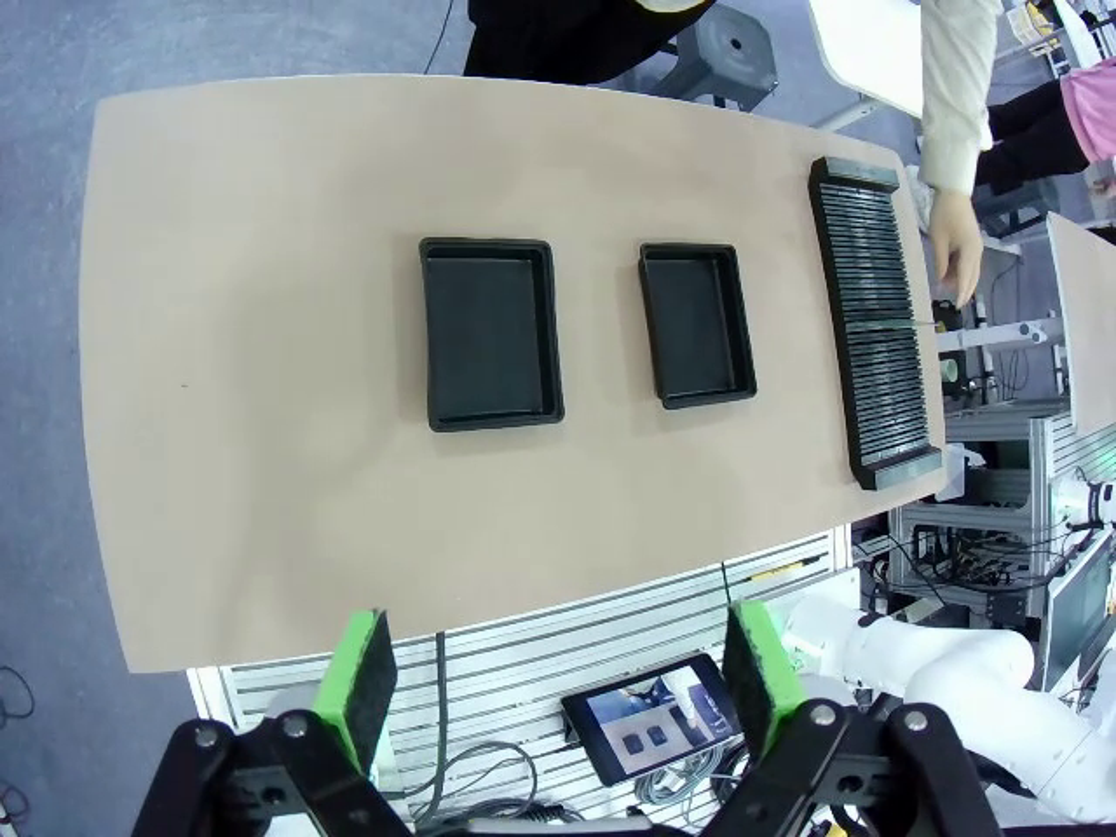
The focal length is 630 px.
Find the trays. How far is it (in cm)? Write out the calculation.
Location: (492, 330)
Opposite edges: (488, 238), (496, 428)
Size in the image = √((496 - 488)² + (428 - 238)²) = 190 px
Real size ≈ 19.1 cm
Depth = focal length · real size / size in the image = 630 · 19.1 / 190 = 63.3 cm
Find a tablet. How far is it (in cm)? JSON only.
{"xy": [653, 717], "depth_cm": 79.4}
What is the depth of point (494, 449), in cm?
64.2
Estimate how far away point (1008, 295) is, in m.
2.593
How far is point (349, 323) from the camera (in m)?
0.587
